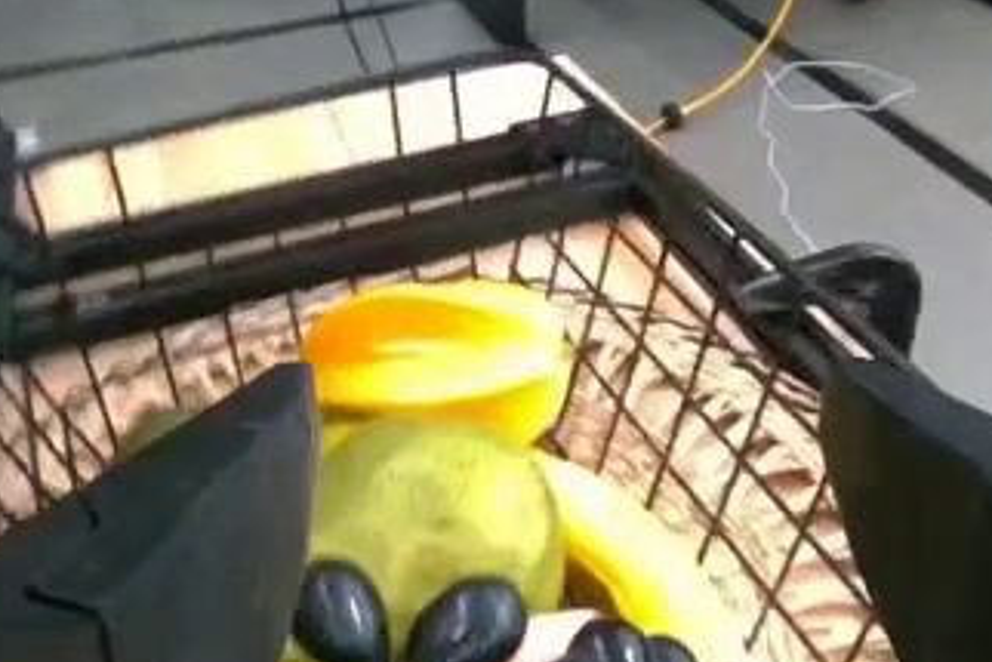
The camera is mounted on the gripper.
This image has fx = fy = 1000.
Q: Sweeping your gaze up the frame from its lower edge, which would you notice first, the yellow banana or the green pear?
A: The green pear
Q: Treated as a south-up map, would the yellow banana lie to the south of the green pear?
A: Yes
